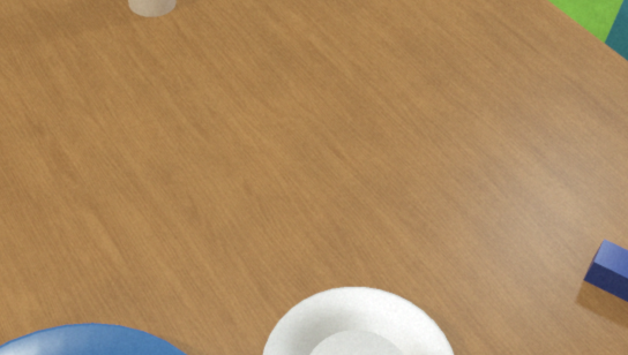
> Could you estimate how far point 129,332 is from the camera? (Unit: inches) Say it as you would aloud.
Twenty-six inches
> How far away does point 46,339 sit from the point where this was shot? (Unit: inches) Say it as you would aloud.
Twenty-six inches
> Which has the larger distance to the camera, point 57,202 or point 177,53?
Point 177,53
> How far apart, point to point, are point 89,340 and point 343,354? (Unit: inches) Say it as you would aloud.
Nine inches
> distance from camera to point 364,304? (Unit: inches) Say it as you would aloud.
Twenty-eight inches
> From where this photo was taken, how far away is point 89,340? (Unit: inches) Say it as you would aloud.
Twenty-six inches
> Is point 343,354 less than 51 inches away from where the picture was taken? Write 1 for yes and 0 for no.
1
